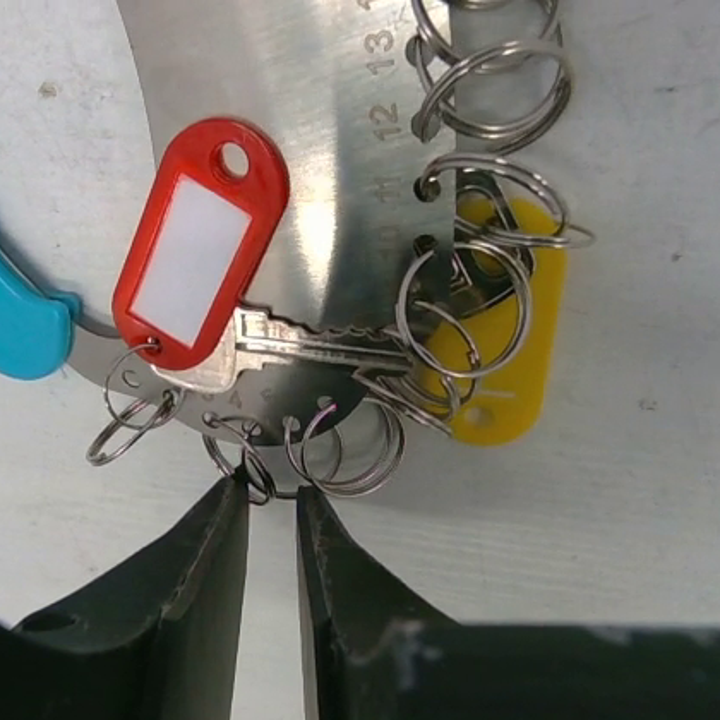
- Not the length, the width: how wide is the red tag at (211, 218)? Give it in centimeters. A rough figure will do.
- 2 cm
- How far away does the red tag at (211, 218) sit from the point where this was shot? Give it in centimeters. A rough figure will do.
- 12 cm
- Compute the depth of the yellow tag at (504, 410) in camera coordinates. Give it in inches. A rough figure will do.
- 5 in
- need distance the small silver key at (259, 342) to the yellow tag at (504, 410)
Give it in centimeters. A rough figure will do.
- 5 cm
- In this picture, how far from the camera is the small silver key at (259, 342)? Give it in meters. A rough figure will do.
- 0.13 m
